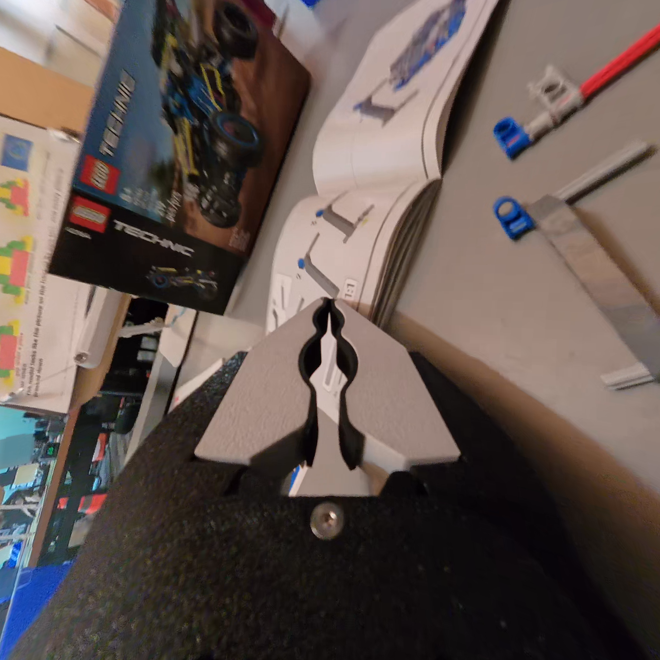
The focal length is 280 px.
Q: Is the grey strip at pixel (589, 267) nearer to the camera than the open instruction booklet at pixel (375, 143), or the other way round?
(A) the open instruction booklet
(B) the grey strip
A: (B)
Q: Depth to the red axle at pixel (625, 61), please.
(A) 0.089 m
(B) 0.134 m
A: (A)
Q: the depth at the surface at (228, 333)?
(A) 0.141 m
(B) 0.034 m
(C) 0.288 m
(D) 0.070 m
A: (C)
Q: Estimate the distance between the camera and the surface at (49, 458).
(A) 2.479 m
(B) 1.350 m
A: (B)
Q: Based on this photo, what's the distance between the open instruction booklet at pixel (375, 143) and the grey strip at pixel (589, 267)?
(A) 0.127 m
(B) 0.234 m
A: (A)
